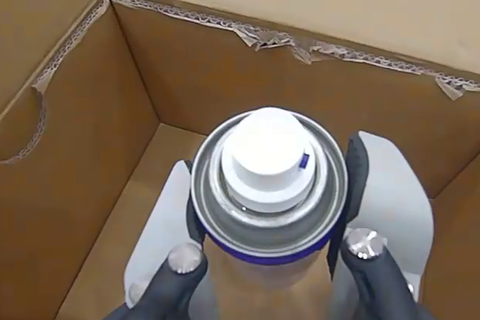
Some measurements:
Is the strip of image to the left of the brown cardboard box located at (0, 112) wider than the strip to its right?
a. no
b. yes
Answer:
a
Facing the lens head-on, would the brown cardboard box located at (0, 112) be off to your right or left?
a. left
b. right
Answer:
b
